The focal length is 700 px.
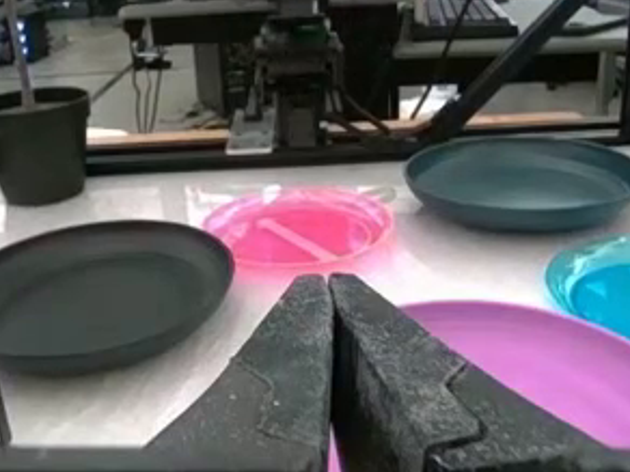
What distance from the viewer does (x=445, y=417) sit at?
66 millimetres

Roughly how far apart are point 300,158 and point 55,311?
348mm

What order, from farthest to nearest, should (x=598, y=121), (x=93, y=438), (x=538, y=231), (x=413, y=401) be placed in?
(x=598, y=121) > (x=538, y=231) > (x=93, y=438) > (x=413, y=401)

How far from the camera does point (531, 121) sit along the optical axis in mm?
846

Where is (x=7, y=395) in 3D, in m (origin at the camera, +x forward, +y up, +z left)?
(0.392, -0.091, 0.176)

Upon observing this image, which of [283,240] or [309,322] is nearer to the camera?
[309,322]

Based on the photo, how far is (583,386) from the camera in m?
0.367

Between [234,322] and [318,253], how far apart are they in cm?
11.3

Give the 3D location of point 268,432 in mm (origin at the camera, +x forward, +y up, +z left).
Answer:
(62, -17, 4)

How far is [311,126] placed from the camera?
0.762 metres

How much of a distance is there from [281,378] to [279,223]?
52.7 centimetres

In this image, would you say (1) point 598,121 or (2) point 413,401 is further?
(1) point 598,121

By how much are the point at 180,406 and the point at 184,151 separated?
44.1 cm

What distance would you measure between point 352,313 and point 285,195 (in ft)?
1.842

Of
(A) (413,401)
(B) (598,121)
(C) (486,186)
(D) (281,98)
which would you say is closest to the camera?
(A) (413,401)

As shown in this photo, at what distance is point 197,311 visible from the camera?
44.1 cm

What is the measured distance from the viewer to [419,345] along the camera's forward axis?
8.2 cm

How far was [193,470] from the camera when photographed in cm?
3.6

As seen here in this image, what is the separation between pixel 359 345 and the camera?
0.084m

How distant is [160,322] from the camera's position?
0.452m

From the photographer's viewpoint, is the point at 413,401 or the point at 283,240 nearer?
the point at 413,401

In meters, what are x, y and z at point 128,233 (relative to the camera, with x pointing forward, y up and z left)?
(0.549, 0.002, 0.149)

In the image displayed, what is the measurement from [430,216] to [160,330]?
281 mm
